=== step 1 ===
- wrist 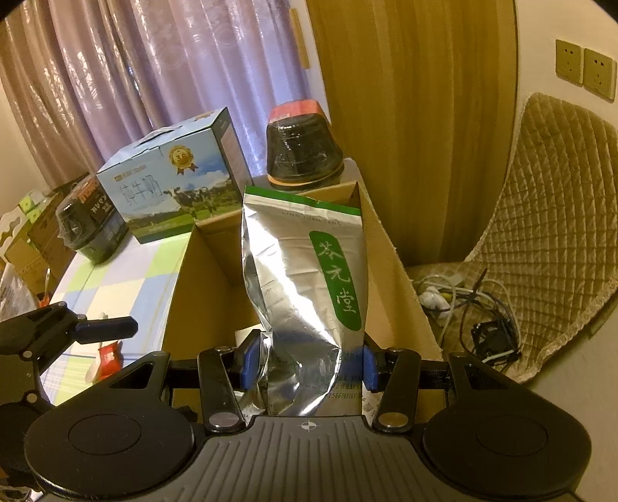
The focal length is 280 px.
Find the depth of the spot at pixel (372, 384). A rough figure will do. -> ~4 inches
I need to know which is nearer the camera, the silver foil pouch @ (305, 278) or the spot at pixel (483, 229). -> the silver foil pouch @ (305, 278)
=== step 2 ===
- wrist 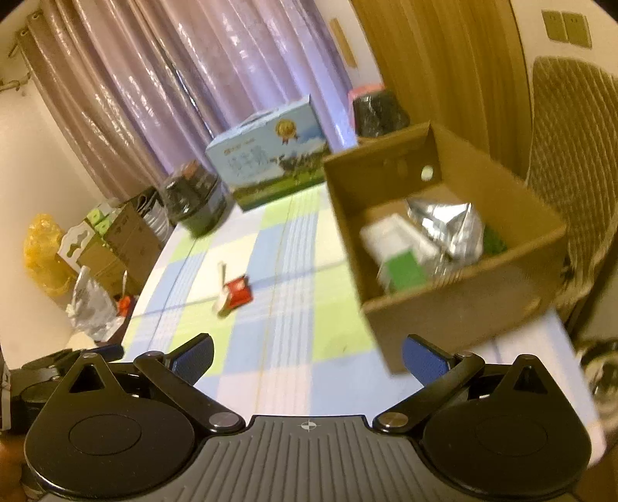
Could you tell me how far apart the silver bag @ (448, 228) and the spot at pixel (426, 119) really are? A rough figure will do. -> ~22 inches
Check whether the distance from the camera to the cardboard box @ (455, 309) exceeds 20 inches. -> no
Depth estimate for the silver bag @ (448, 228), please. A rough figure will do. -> ~14 inches
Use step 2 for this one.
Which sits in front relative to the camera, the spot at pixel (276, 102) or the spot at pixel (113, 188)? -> the spot at pixel (276, 102)
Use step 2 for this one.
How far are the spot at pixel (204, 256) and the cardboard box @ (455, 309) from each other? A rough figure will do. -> ~23 inches
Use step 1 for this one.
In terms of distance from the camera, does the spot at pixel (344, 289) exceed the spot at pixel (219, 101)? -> no
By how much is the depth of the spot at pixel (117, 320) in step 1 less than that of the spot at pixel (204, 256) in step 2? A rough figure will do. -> 19 inches
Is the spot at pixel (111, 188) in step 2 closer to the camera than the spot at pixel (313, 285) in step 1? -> no
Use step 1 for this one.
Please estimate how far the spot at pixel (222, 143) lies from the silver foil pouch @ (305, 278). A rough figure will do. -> ~17 inches
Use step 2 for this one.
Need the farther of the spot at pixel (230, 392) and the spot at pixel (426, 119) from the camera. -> the spot at pixel (426, 119)
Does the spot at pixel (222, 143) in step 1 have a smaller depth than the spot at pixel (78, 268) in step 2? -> yes
